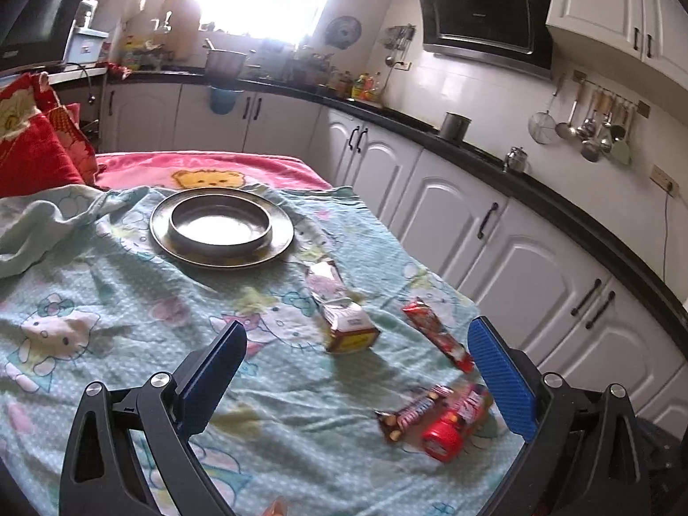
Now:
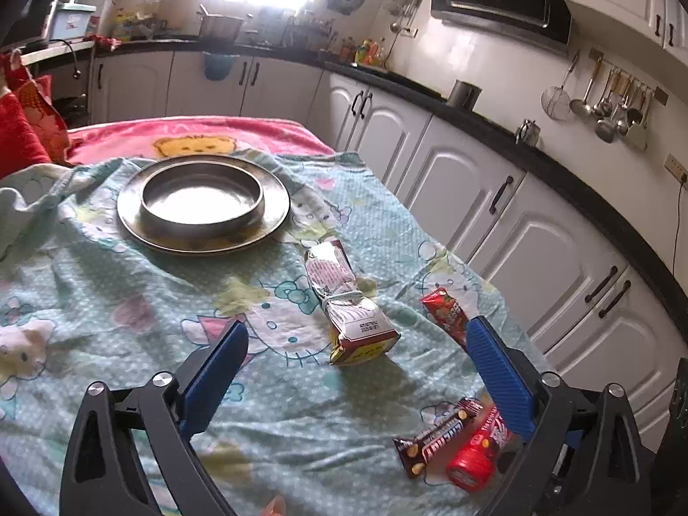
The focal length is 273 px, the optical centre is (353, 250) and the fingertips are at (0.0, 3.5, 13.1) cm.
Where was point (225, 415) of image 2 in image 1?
[243, 385]
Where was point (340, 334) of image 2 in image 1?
[332, 326]
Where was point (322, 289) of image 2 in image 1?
[319, 297]
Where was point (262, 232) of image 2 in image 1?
[271, 254]
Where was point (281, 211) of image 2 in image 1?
[286, 238]
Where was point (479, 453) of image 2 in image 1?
[448, 426]
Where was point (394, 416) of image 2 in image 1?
[377, 395]
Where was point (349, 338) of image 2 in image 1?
[339, 329]
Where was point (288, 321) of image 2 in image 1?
[293, 321]
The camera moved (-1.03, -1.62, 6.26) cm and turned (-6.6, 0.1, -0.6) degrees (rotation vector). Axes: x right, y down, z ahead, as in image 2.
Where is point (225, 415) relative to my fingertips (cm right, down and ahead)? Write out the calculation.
Match in image 1: (243, 385)
Lens distortion: too large to triangulate
Estimated depth: about 12.6 cm
Right of the camera: about -7.5 cm
Down from the camera: about 9.8 cm
From the fingertips = (right, down, depth) - fingertips = (-7.5, 9.8, 12.6) - (0.0, 3.5, 13.1) = (-7.5, 6.3, -0.5) cm
Between the fingers? no
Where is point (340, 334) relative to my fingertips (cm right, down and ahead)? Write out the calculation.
Match in image 1: (332, 326)
Lens distortion: small
Corrected for the turn = (332, 326) rotated by (6.6, -0.1, 0.6) degrees = (331, 293)
Shift in y = 293 - 334 = -41 px
Pixels from centre = 293 - 250 = 43 px
Depth = (focal length * move down - pixels from centre * move ahead) / shift = (273 * (-1.62) - 43 * 6.26) / (-41) = (-442.26 - 269.18) / (-41) = -711.44 / (-41) = 17.4 cm
Right of the camera: about -0.8 cm
Down from the camera: about 5.6 cm
From the fingertips = (right, down, depth) - fingertips = (-0.8, 5.6, 17.4) - (0.0, 3.5, 13.1) = (-0.8, 2.1, 4.3) cm
Between the fingers? no
